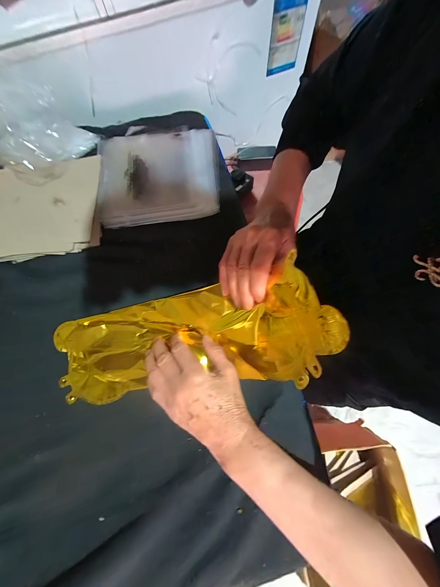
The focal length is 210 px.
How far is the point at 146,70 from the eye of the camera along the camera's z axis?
60.4cm

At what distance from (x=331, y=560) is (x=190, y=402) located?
0.566 ft

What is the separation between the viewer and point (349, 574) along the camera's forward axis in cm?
16.7

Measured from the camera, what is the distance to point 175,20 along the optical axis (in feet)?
1.586

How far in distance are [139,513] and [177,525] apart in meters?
0.048

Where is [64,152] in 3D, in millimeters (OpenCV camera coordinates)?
(-303, -274, 410)

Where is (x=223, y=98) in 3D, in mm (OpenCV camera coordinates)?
(12, -590, 636)

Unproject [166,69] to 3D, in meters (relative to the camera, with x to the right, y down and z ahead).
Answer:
(-0.160, -0.672, 0.633)

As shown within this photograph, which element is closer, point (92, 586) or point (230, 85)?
point (92, 586)

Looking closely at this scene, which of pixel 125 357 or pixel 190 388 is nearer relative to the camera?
pixel 190 388

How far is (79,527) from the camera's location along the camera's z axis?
249 millimetres

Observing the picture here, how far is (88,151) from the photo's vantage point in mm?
440

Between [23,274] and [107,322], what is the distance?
19.4cm

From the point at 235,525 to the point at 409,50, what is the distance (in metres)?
0.614

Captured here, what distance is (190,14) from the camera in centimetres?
48.7

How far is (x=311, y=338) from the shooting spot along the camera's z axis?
0.639ft

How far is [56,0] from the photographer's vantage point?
1.354ft

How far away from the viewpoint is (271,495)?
0.201 meters

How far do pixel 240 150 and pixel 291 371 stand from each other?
74.4 cm

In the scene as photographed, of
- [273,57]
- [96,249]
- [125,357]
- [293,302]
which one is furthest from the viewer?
[273,57]

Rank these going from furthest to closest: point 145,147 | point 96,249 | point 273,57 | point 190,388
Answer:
point 273,57 → point 145,147 → point 96,249 → point 190,388

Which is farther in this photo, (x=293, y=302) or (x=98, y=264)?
(x=98, y=264)

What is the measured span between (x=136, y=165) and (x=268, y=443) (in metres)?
0.511
